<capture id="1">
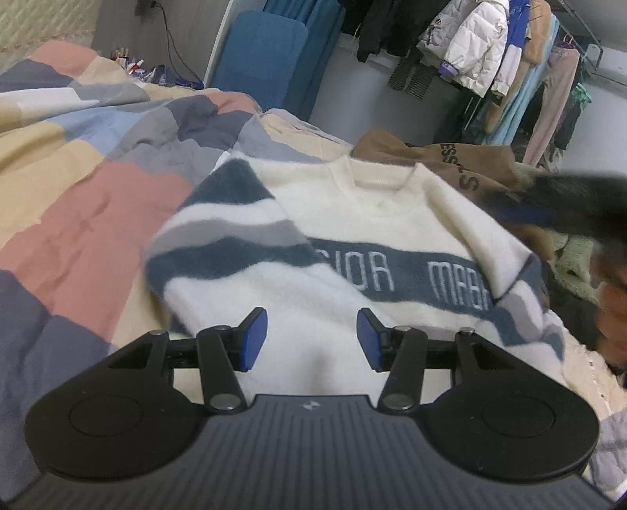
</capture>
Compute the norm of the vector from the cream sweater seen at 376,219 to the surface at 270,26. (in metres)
1.319
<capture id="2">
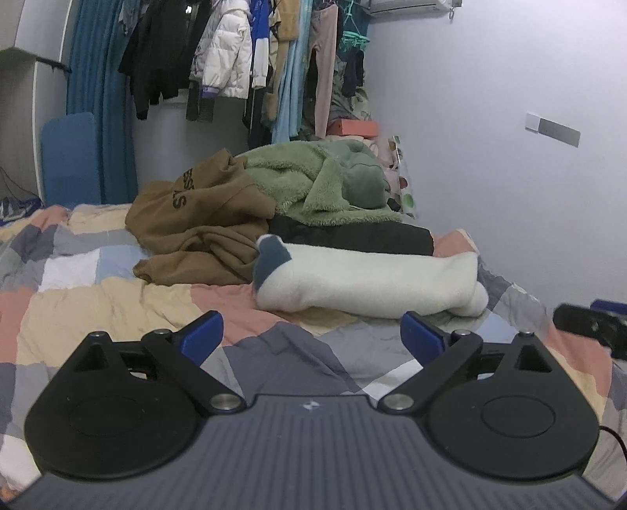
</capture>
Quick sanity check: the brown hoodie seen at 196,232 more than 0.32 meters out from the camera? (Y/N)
Y
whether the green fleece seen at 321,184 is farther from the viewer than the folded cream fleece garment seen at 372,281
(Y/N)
Y
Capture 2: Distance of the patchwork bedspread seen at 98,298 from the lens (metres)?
0.496
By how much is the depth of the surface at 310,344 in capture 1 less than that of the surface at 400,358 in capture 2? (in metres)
0.282
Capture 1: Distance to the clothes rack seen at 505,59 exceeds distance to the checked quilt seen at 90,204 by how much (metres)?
0.720
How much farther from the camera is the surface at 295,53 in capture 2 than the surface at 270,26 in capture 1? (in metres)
0.458
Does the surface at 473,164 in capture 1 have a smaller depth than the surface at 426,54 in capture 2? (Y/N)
Y
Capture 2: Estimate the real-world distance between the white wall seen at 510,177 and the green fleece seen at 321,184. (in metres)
1.465
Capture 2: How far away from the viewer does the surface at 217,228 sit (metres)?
0.672
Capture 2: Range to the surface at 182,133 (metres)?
2.266
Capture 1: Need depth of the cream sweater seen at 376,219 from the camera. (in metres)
0.386
